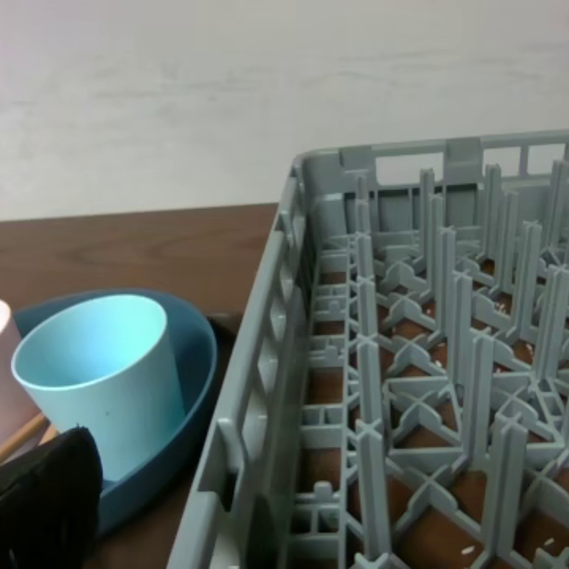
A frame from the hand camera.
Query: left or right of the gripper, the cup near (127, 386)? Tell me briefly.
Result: The cup near (127, 386) lies to the gripper's left.
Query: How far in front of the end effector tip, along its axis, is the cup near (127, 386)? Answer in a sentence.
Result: The fingertips would come level with the cup near (127, 386) after a forward move of 13.4 centimetres.
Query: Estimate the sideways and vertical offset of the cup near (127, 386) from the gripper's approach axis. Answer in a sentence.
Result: The gripper should go 10.6 centimetres to the left and 7.9 centimetres down.
